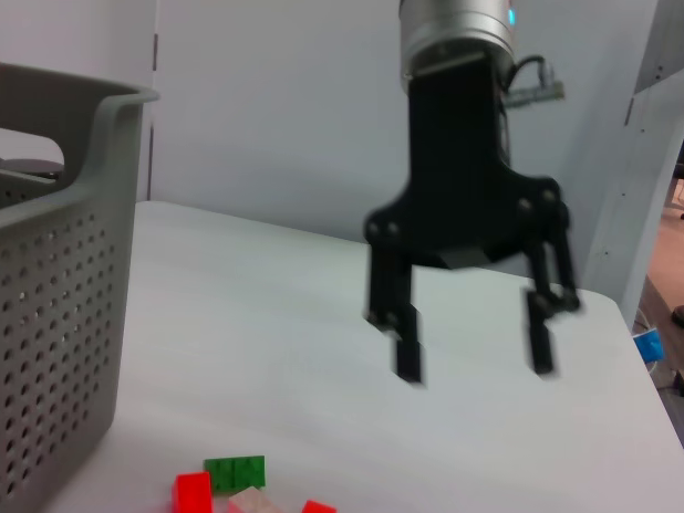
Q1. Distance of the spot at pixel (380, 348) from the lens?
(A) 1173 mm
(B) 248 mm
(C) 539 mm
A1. C

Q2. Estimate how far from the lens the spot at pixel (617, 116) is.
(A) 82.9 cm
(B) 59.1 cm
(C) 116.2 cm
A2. A

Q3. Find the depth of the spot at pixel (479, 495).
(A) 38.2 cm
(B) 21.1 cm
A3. A

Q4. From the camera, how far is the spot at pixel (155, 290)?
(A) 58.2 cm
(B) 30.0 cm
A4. A

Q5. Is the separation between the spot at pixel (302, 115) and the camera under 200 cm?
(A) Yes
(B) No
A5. A

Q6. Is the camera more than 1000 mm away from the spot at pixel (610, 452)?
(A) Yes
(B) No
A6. B

